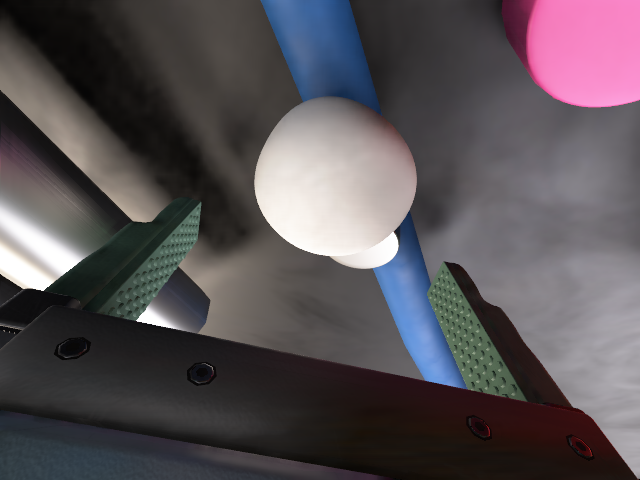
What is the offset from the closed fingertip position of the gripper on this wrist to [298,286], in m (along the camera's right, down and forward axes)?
(-0.015, 0.026, 0.065)

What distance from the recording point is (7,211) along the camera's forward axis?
117 millimetres

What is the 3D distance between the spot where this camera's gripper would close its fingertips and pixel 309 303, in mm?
88

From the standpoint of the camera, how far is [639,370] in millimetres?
217

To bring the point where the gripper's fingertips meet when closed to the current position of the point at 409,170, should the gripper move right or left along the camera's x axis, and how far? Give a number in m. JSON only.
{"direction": "right", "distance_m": 0.024}

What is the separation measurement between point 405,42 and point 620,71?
57 mm

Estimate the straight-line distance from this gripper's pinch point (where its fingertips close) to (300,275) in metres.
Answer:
0.060

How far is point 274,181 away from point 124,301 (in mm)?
52

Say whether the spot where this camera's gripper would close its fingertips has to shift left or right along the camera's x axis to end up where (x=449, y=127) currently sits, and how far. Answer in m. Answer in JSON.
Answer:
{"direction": "right", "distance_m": 0.048}

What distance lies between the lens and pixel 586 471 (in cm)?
5.9

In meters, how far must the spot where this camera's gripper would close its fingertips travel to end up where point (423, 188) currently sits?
0.053

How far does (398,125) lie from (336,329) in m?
0.166

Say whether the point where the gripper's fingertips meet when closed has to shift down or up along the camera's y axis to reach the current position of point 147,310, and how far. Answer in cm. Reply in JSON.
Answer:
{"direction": "down", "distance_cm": 2.9}

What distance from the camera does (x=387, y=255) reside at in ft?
0.507

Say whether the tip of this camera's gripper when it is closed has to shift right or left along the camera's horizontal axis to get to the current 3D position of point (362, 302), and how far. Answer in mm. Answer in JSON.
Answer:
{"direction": "right", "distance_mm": 27}

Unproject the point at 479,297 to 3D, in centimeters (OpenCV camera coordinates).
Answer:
(6.3, 2.3, 13.1)

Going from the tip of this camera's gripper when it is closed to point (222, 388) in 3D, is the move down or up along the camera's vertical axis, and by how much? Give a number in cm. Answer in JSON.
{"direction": "down", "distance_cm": 2.0}

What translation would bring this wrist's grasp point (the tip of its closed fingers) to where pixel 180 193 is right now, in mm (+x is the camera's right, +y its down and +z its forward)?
(-74, -29, 23)

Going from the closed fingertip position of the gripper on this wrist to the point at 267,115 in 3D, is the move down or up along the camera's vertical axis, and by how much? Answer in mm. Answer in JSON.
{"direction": "up", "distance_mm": 55}

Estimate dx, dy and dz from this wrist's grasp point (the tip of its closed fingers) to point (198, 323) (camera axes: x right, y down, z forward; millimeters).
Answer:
(-68, 41, 32)
